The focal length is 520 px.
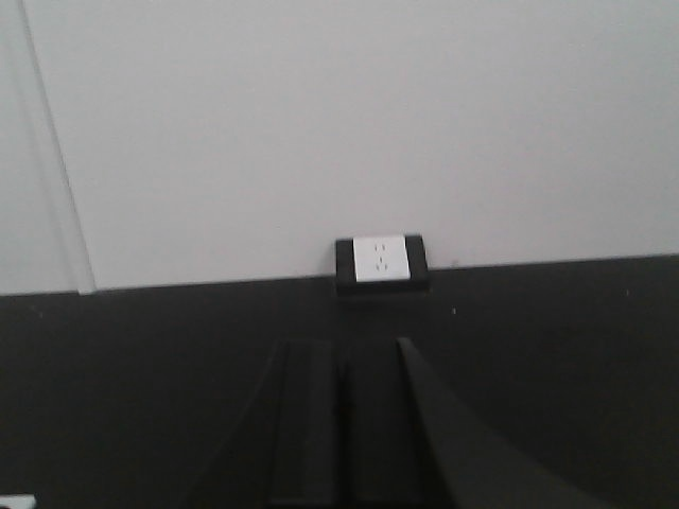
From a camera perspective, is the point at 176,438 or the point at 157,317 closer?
the point at 176,438

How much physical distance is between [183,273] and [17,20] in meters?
0.441

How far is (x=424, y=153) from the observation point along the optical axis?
82.2cm

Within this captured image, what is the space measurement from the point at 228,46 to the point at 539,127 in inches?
18.97

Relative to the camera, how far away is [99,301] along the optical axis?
2.819 ft

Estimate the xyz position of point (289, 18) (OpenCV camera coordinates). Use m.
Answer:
(-0.071, -0.314, 0.756)

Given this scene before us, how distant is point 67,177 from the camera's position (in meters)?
0.834

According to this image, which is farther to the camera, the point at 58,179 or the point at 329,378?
the point at 58,179

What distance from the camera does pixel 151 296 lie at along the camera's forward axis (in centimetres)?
86.8

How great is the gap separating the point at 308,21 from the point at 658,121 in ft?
1.794

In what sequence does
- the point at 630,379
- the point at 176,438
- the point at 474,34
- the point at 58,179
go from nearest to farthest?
the point at 176,438, the point at 630,379, the point at 474,34, the point at 58,179

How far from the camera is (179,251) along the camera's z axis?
2.893 feet

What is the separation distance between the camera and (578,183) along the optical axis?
0.838 meters

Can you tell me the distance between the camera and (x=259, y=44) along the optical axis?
2.519 feet

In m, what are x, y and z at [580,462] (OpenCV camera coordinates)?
(0.220, 0.205, 0.482)

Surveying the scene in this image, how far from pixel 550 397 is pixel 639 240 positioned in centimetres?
43.8

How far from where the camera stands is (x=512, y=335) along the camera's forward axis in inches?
26.99

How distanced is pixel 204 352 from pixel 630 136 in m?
0.706

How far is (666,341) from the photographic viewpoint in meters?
0.648

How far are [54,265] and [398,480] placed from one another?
37.28 inches

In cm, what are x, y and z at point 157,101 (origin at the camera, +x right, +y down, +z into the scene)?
(-27.2, -20.5, 79.5)

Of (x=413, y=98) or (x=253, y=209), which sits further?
(x=253, y=209)

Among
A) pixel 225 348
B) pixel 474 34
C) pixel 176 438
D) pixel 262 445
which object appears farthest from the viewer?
pixel 474 34
